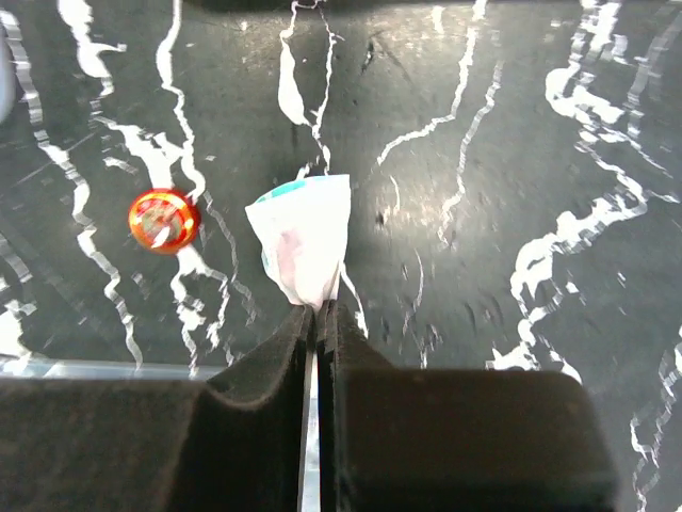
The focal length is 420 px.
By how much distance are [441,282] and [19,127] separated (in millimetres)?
177

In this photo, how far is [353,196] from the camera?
0.169 meters

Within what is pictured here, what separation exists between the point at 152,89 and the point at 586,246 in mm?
186

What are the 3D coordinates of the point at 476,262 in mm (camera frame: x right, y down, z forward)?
(59, 1, 183)

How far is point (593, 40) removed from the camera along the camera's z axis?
0.146m

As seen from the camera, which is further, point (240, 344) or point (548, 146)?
point (240, 344)

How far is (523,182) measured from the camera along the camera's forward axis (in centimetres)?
16.8

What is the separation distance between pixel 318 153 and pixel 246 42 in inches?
1.78

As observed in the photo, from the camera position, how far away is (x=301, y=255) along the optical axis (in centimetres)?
13.4

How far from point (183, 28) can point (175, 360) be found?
0.143m

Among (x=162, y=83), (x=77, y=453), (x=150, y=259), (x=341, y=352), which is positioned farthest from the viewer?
(x=150, y=259)

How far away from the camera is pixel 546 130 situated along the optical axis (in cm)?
15.9

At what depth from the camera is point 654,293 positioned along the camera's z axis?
0.629 ft

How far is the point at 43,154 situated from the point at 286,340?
0.131m

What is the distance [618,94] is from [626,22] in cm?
2.3

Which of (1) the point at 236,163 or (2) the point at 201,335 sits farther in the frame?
(2) the point at 201,335

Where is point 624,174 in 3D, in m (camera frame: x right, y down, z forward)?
(0.114, -0.034, 0.167)

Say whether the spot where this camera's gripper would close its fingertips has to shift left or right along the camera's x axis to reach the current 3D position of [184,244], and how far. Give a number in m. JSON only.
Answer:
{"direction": "left", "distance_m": 0.055}

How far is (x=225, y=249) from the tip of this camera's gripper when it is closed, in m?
0.054

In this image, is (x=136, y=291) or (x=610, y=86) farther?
(x=136, y=291)

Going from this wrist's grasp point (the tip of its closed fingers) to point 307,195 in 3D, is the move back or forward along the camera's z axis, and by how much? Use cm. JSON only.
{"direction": "back", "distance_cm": 2.4}

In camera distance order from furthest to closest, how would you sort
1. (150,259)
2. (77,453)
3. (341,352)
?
(150,259) → (341,352) → (77,453)

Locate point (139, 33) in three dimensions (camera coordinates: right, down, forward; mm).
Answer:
(-70, -78, 142)

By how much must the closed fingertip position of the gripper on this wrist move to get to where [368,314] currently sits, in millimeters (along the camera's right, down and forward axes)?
(20, 8, 43)

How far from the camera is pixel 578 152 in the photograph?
0.163 m

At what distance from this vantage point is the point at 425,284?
187mm

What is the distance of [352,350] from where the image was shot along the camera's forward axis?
94 millimetres
